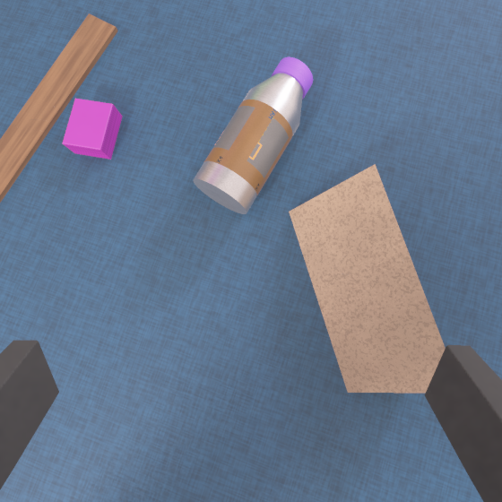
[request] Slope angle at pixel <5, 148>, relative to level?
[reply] 0 degrees
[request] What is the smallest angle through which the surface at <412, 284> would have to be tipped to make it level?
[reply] 46 degrees
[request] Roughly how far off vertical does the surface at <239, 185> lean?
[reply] 56 degrees
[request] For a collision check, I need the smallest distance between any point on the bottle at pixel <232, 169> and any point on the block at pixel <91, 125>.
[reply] 3.2 in
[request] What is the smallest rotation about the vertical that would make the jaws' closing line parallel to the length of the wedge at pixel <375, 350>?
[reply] 73 degrees
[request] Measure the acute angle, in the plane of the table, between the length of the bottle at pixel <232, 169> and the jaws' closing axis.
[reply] 61 degrees
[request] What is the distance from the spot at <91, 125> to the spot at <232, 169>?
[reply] 5.1 in
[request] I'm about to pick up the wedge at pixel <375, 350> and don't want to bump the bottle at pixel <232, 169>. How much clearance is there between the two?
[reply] 1.2 in
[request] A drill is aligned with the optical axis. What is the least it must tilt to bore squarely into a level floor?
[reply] 9 degrees
